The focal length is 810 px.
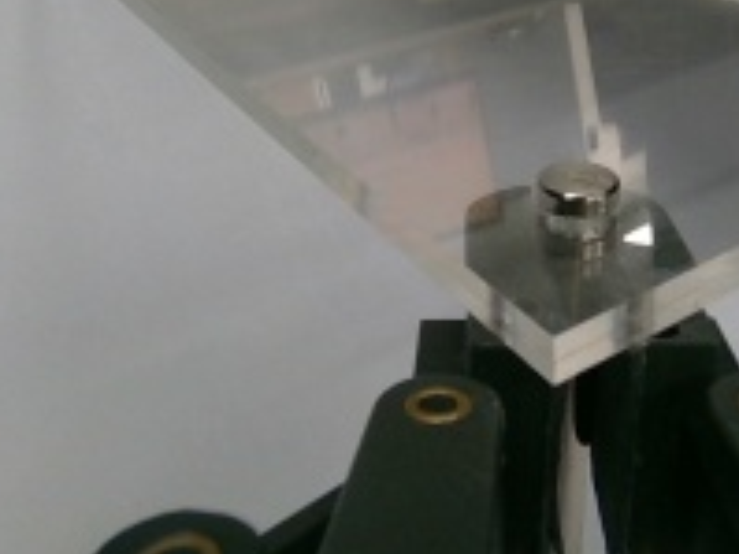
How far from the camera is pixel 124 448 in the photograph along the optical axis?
0.473ft

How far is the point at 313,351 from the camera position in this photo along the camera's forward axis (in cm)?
15.6

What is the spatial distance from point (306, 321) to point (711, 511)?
10.0 centimetres

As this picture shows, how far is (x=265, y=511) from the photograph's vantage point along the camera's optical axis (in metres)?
0.135

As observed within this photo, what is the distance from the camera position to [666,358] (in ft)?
0.244

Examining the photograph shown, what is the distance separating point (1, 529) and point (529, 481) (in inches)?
3.63

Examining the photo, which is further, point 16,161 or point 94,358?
point 16,161

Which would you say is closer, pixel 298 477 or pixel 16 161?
pixel 298 477

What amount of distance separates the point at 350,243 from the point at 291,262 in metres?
0.013

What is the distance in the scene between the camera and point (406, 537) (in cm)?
5.8

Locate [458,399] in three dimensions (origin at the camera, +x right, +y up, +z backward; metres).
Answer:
(0.008, -0.011, -0.073)

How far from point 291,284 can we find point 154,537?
0.105 m

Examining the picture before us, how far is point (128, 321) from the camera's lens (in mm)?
161

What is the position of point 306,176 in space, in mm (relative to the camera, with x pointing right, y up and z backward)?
(-14, 23, -186)

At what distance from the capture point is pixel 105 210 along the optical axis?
0.179 m

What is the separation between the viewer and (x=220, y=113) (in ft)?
0.655

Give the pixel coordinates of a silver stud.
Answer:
(577, 198)

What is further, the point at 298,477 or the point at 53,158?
the point at 53,158
